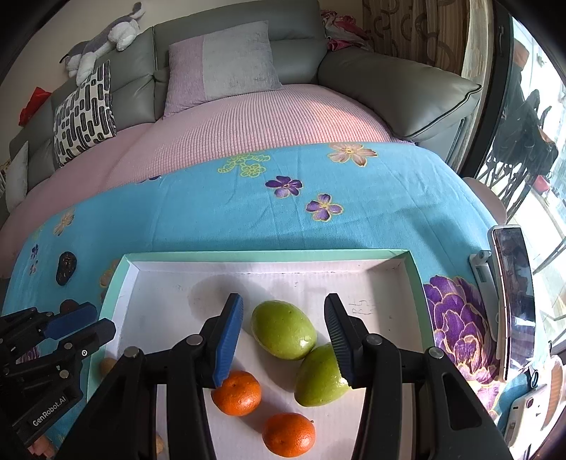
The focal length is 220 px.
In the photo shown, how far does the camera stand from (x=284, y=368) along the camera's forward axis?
150mm

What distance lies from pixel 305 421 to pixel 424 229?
0.231 metres

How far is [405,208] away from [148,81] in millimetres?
1089

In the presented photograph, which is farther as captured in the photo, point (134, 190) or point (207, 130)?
point (207, 130)

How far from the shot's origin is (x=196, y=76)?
510 mm

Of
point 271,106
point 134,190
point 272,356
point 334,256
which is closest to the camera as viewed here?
point 272,356

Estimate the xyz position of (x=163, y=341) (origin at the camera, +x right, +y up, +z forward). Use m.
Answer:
(-0.111, -0.092, 0.166)

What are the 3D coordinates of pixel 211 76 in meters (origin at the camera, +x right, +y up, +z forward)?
(-0.228, 0.534, 0.515)

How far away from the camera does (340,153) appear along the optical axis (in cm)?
32.3

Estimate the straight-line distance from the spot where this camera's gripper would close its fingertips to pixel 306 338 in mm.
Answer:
31

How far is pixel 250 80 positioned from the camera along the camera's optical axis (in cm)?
53.9

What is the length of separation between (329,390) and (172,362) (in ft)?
0.328

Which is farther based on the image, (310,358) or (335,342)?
(310,358)

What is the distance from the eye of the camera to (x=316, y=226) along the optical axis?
23.5 centimetres

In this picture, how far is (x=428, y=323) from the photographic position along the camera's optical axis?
0.438ft

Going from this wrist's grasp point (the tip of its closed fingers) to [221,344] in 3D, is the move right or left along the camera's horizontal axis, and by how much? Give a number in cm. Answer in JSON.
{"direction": "left", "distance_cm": 2.5}

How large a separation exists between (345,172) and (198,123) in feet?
1.289

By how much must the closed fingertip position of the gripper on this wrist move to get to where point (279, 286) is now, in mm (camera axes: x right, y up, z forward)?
(-4, -3, 64)

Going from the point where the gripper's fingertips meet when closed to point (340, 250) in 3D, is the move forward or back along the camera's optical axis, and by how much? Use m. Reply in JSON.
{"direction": "forward", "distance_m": 0.051}

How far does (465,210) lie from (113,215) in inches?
22.06

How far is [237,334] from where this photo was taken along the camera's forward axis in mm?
100

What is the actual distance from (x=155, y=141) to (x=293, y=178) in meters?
0.416

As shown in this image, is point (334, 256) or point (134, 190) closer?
point (334, 256)

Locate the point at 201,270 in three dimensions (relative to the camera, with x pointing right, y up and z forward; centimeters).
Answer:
(-8.1, -2.7, 20.4)

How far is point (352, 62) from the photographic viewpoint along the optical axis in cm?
51.7

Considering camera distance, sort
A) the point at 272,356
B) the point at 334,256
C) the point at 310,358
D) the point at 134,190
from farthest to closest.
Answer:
the point at 134,190
the point at 334,256
the point at 272,356
the point at 310,358

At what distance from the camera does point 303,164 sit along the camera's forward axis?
30.6cm
